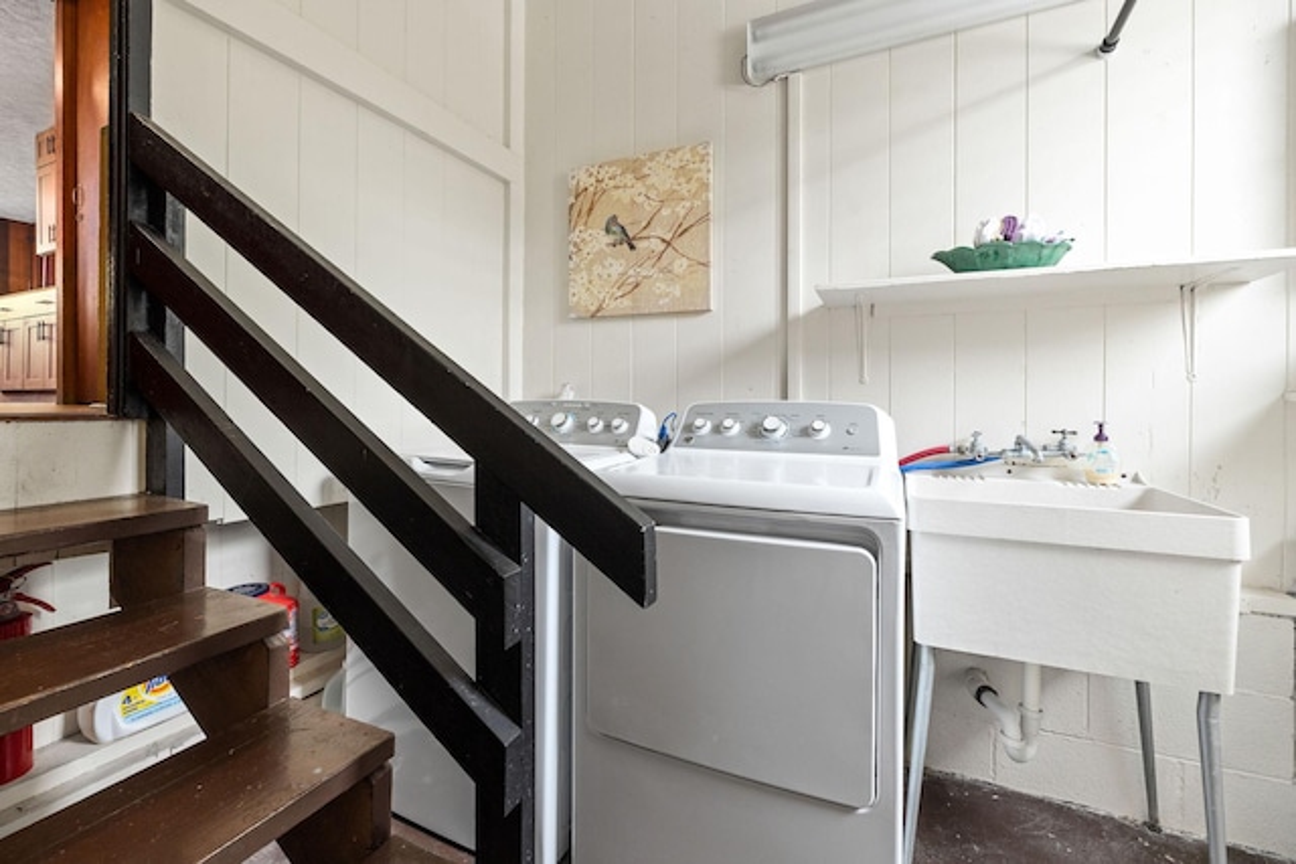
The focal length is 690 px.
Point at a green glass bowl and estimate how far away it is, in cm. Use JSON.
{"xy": [1003, 255], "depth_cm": 158.2}
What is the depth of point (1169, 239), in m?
1.620
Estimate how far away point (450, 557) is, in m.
0.887
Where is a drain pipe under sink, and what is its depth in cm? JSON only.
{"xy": [1009, 717], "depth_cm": 158.1}
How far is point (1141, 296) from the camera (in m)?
1.643
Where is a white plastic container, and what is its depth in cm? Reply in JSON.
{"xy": [130, 711], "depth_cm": 142.8}
